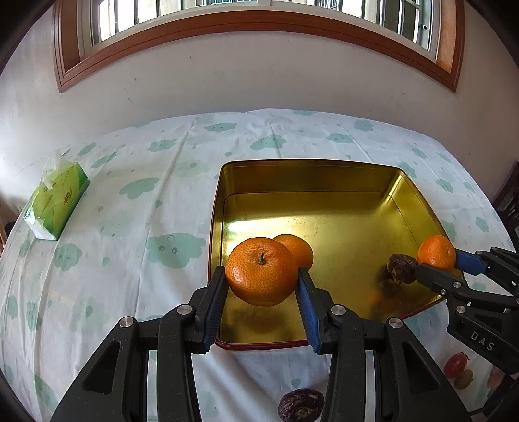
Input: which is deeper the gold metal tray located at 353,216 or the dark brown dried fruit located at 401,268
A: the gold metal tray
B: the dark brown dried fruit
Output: A: the gold metal tray
